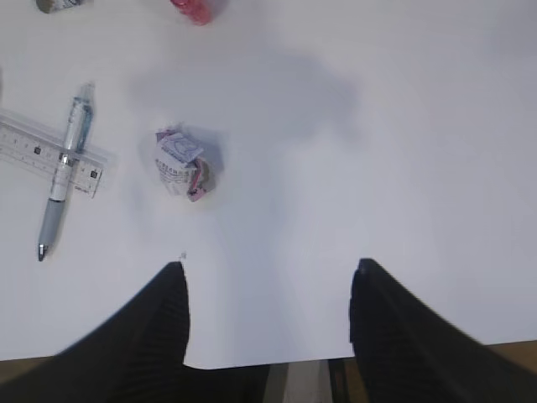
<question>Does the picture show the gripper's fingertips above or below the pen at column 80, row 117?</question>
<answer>The gripper's fingertips appear below the pen at column 80, row 117 in the picture.</answer>
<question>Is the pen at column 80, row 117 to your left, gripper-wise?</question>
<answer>Yep.</answer>
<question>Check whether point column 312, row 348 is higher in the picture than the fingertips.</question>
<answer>Nope.</answer>
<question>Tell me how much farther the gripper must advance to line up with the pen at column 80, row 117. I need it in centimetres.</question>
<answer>The axial distance from the jaws to the pen at column 80, row 117 is 22.1cm.</answer>
